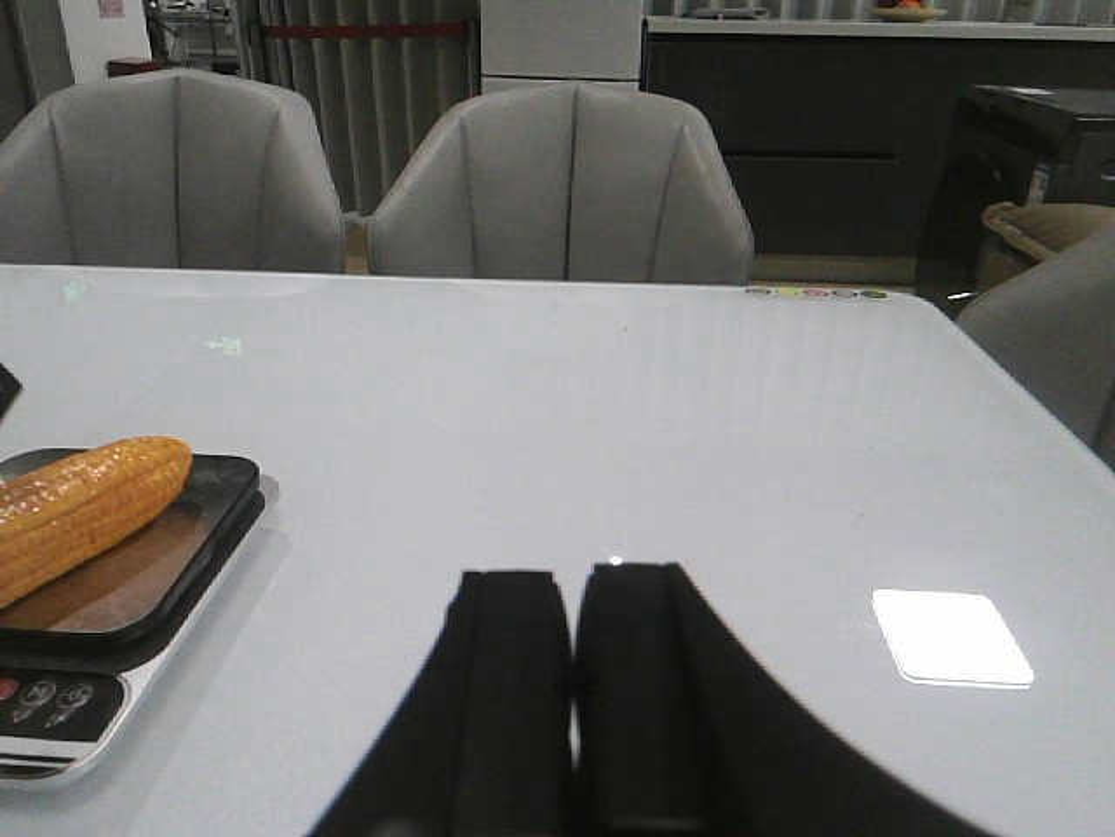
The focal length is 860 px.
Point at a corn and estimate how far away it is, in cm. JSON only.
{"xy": [75, 506], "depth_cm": 36.0}
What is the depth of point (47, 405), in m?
0.601
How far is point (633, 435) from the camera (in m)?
0.571
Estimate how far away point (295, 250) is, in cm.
108.7
